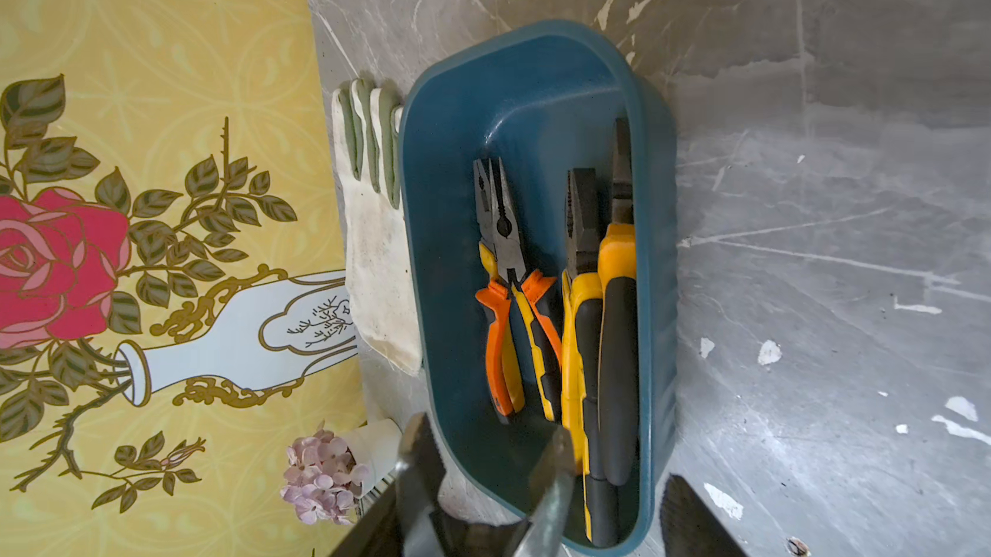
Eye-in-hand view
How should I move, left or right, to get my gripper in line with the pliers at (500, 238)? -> From what I can see, left.
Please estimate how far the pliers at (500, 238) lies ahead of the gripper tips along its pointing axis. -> 17.4 cm forward.
